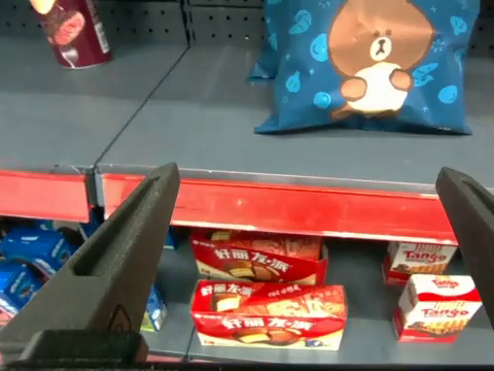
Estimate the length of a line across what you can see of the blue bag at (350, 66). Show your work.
Real size ≈ 16.5 cm
Endpoints: (278, 66), (463, 66)
Size in the image = 463 − 278 = 185 px
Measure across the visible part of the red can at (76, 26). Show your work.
Real size ≈ 6.3 cm
Endpoints: (48, 39), (98, 17)
Size in the image = √((98 − 48)² + (39 − 17)²) = 55 px
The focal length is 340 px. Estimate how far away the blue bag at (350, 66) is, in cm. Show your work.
Distance = focal length × real size ÷ size in the image = 340 × 16.5 ÷ 185 = 30.3 cm
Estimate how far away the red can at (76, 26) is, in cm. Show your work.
Distance = focal length × real size ÷ size in the image = 340 × 6.3 ÷ 55 = 38.9 cm
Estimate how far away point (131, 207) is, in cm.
9.5
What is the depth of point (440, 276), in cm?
53.4
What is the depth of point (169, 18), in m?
0.48
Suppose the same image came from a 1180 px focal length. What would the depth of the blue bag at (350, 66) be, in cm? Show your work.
Distance = focal length × real size ÷ size in the image = 1180 × 16.5 ÷ 185 = 105.2 cm
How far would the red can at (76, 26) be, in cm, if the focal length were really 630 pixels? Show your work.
Distance = focal length × real size ÷ size in the image = 630 × 6.3 ÷ 55 = 72.2 cm
